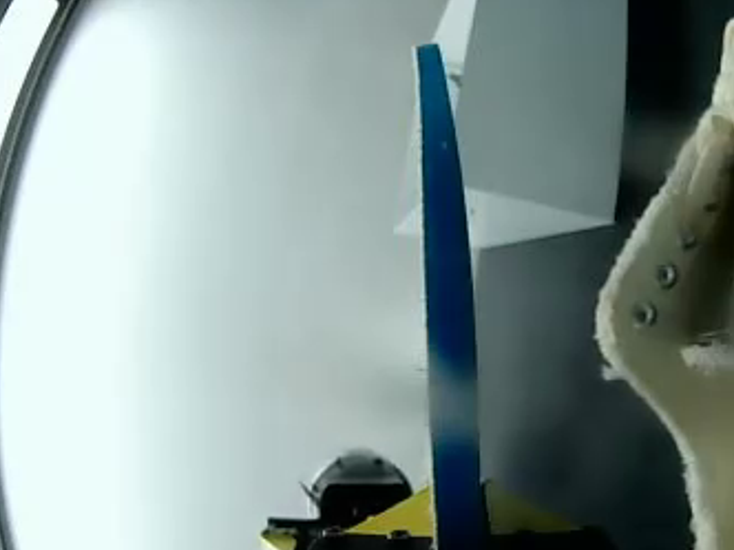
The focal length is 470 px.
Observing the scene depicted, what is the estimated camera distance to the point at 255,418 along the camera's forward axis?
5.035ft

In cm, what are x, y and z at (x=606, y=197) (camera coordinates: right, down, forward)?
(18.4, -6.5, 32.8)

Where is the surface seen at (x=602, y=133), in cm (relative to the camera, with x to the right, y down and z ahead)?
(18.2, -11.8, 32.8)

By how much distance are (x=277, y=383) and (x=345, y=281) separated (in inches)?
16.40

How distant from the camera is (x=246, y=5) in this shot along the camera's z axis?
5.406 ft

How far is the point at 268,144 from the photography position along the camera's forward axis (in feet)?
5.273

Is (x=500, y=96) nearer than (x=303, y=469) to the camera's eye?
Yes

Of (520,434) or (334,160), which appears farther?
(334,160)

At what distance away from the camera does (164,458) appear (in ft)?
4.933

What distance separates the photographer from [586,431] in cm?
31.8

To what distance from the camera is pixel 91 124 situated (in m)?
1.575

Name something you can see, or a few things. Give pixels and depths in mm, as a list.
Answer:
- insole [445,462]: 76 mm

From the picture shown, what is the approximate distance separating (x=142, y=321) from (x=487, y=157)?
153.3cm

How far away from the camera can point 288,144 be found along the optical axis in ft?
5.283

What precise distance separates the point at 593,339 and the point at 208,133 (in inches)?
62.58

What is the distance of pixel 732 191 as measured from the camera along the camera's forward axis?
0.132 meters

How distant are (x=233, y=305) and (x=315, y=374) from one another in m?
0.366
